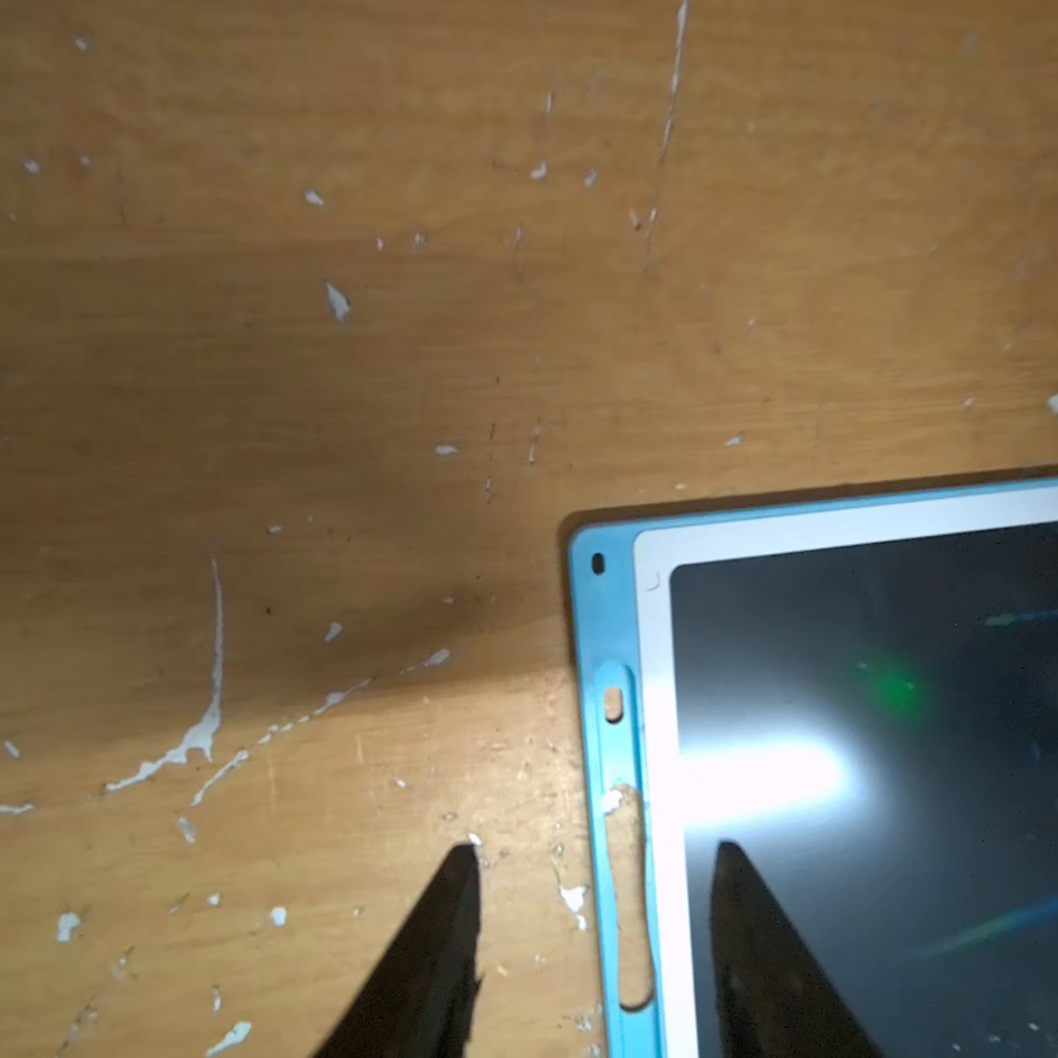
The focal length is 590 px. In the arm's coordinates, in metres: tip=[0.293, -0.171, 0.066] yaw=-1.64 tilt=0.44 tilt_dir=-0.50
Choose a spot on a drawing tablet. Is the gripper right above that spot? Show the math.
Drawing tablet: at (1030, 718)
Going straight down, the gripper lands at: (537, 729)
Gap right in the image ≈ 0.139 m
Gap up in the image ≈ -0.003 m
Image right, in the arm's axes = (cos(yaw), sin(yaw)) = (cos(-1.64), sin(-1.64)) = (-0.069, -0.998)
Image up, in the arm's axes = (-sin(yaw), cos(yaw)) = (0.998, -0.069)
Move = gap right · image right + gap up · image up = 0.139 · (-0.069, -0.998) + (-0.003) · (0.998, -0.069) = (-0.013, -0.139) m
Target = tip + move = (0.293, -0.171) + (-0.013, -0.139) = (0.280, -0.310) m
Length of the move = √((-0.013)² + (-0.139)²) = 0.140 m
Lined up (within 0.02 m)? 0.140 ≥ 0.02, so no
